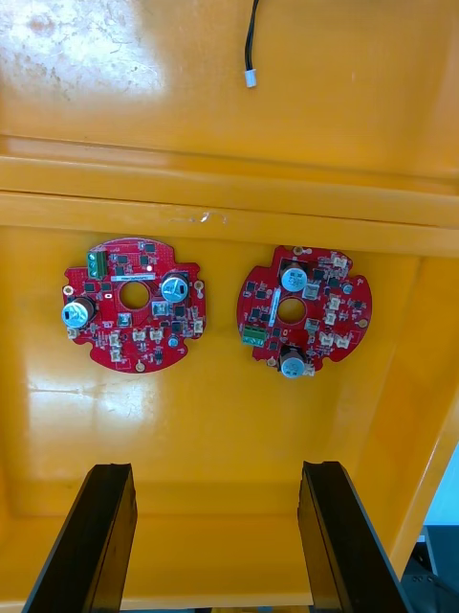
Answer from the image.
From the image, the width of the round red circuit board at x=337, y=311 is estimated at 9.3 cm.
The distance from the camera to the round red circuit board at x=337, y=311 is 25.3 cm.
